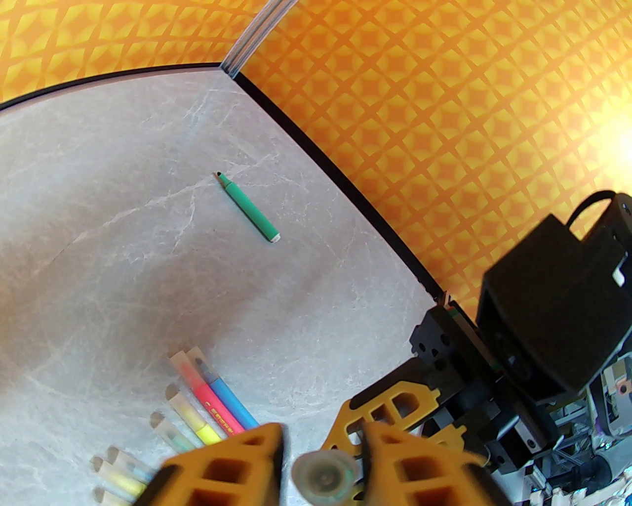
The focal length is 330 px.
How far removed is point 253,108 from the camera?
1.908ft

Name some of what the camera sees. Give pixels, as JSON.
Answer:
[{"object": "clear cap", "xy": [324, 477]}]

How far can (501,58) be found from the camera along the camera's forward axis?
0.440m

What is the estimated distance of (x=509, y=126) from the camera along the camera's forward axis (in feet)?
1.651

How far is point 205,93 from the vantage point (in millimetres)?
506

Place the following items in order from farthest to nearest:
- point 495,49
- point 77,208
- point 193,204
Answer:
point 495,49 → point 193,204 → point 77,208

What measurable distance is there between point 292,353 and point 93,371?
0.215 metres

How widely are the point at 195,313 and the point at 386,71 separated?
55.2 cm

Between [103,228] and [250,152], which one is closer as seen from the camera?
[103,228]

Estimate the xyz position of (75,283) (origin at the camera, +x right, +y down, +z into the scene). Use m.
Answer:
(-0.212, 0.016, 0.234)

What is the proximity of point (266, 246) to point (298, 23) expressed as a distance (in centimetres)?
50.8

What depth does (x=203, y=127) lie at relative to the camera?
45.4 cm

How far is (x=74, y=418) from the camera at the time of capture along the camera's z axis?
180 mm

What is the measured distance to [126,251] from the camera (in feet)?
0.935

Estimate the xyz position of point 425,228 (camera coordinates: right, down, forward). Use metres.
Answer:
(0.236, -0.080, 0.680)

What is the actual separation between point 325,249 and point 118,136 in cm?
33.9

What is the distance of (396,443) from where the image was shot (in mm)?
73

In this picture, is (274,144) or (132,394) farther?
(274,144)
